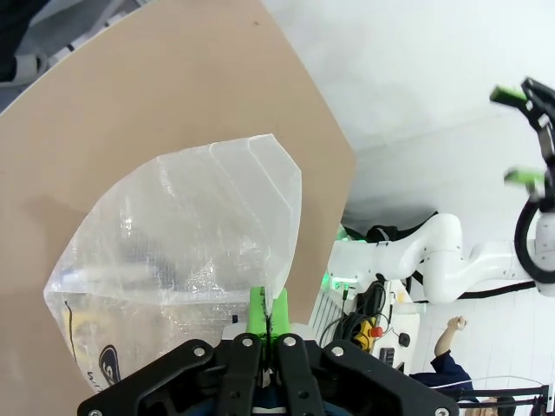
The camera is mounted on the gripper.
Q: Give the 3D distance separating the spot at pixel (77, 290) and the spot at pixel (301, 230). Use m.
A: 0.430 m
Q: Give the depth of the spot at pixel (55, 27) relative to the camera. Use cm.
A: 97.9 cm
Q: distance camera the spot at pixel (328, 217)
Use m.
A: 0.678 m
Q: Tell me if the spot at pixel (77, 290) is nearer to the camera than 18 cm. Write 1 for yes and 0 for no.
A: 0
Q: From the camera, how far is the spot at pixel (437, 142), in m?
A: 1.268 m
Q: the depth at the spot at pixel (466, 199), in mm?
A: 1515 mm
